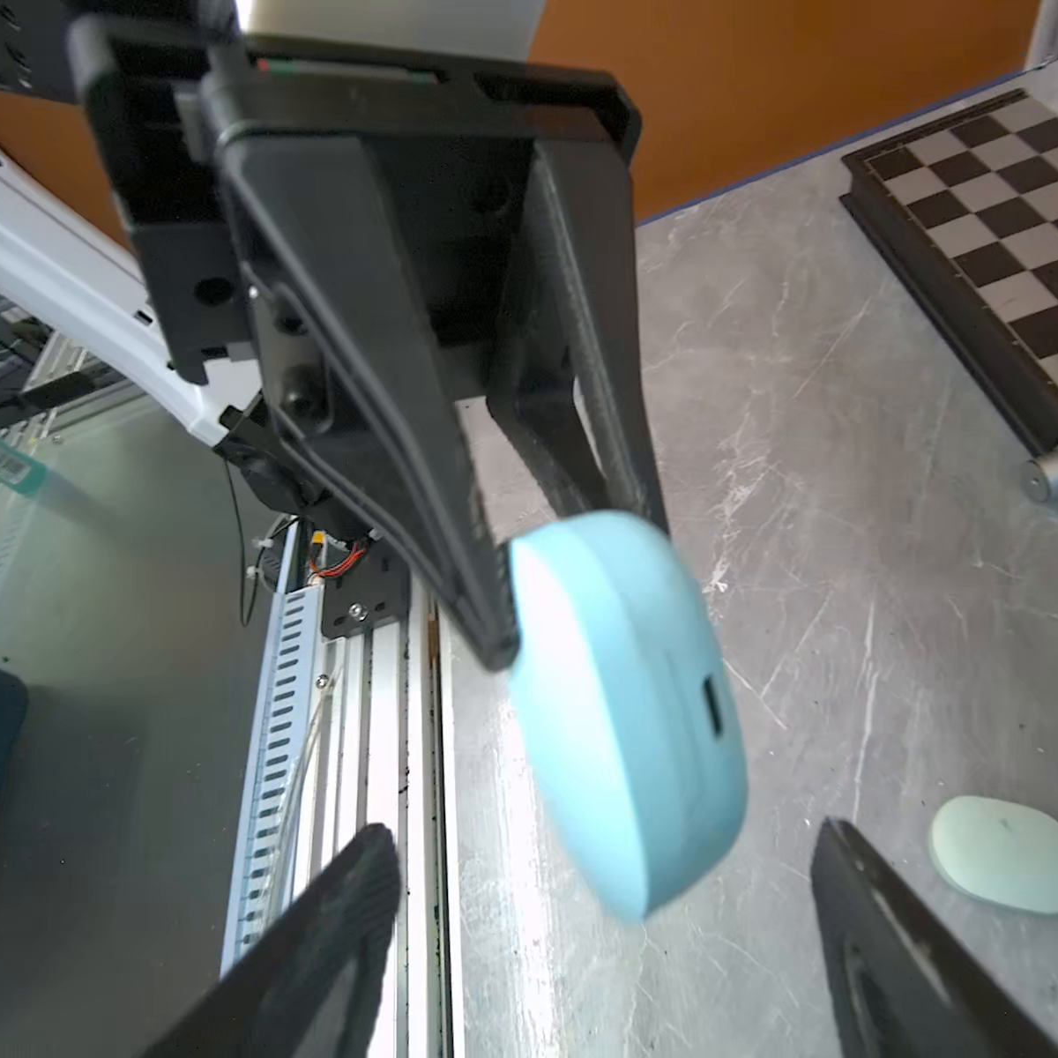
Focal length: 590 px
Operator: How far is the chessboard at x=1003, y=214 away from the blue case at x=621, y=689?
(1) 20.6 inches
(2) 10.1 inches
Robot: 1
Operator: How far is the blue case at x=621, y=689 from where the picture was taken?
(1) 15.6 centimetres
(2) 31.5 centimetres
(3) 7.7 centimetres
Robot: 3
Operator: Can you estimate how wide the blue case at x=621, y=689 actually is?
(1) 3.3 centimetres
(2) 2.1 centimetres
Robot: 1
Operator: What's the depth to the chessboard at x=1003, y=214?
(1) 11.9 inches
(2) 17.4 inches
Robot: 2
